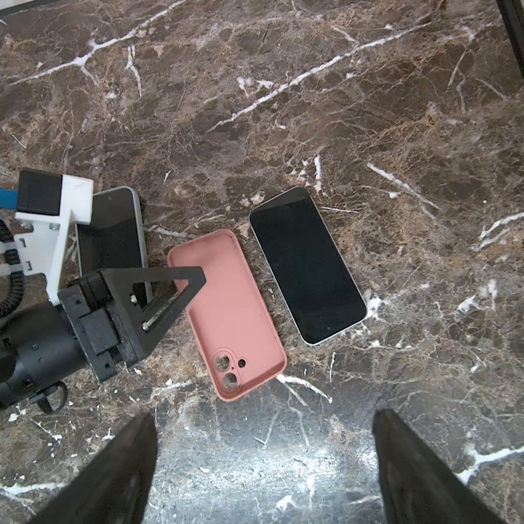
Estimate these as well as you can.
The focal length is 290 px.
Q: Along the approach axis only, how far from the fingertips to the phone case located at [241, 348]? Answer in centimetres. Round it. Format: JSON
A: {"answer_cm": 17}
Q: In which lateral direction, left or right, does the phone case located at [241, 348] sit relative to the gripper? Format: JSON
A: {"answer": "left"}
